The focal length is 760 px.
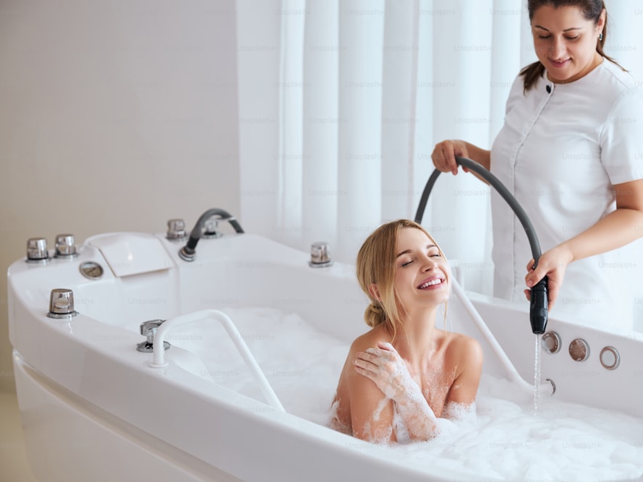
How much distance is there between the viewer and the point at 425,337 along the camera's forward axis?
4.70 ft

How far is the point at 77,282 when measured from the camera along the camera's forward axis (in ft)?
6.25

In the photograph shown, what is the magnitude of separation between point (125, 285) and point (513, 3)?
4.10ft

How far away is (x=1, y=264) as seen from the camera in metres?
3.12

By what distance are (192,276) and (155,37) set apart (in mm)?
1151

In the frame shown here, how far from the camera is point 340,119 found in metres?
2.44

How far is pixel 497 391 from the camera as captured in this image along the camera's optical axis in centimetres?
156

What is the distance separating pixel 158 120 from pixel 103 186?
14.9 inches

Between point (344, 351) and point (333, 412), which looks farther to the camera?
point (344, 351)

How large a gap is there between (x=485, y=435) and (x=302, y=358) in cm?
62

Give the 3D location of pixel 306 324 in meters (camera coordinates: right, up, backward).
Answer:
(-0.04, -0.23, -2.06)

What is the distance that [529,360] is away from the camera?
159cm

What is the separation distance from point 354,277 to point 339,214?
0.57 m

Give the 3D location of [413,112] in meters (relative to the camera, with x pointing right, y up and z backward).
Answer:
(0.27, 0.37, -2.20)

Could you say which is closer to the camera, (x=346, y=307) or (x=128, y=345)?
(x=128, y=345)

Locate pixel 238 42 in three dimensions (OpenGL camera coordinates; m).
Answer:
(-0.29, 0.70, -2.69)

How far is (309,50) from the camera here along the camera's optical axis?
2.54 m

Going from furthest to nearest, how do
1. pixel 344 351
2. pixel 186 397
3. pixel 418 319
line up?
pixel 344 351 → pixel 418 319 → pixel 186 397

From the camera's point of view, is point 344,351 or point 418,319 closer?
point 418,319

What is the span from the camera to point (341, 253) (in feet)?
8.16

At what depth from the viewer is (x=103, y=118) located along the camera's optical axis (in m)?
3.03

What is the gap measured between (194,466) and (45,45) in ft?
7.62

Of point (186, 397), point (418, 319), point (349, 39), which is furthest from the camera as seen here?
point (349, 39)
